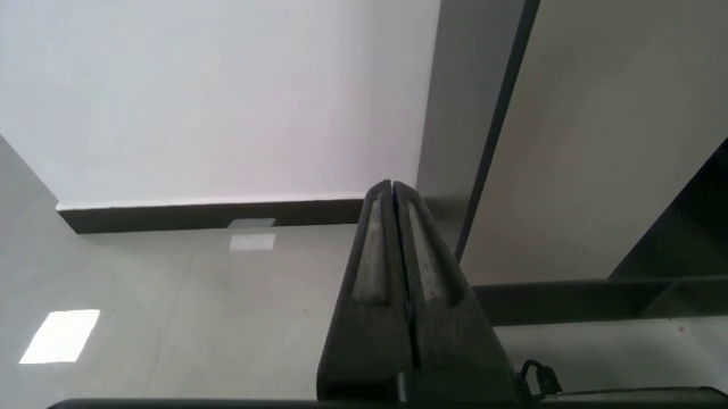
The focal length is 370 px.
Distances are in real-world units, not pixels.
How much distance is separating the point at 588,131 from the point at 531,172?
57mm

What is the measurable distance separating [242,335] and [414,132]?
0.432 meters

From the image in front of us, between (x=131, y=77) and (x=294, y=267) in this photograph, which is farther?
(x=294, y=267)

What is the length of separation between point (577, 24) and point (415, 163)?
0.427 metres

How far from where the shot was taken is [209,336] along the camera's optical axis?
0.591 m

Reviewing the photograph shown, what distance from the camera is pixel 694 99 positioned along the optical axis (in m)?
0.303

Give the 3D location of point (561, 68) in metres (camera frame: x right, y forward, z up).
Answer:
(0.147, 0.273, 0.105)

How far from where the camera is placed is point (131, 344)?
22.88 inches

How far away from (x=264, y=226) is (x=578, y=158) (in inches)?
22.57

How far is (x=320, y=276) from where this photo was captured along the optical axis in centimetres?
67.2

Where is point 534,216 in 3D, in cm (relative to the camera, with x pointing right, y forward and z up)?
(18.2, 39.5, -0.6)

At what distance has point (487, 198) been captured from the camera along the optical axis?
0.368 meters

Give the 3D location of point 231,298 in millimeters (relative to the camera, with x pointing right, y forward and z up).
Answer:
(-225, 640, -151)

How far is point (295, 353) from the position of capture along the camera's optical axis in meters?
0.575

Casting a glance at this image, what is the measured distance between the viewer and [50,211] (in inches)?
30.43

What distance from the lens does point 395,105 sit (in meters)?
0.582

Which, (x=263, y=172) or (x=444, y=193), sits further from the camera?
(x=263, y=172)

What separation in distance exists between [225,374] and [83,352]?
230 mm

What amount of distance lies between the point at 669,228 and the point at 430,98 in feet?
1.377

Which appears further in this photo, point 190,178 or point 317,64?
point 190,178

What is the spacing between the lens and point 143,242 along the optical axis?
72.0 centimetres
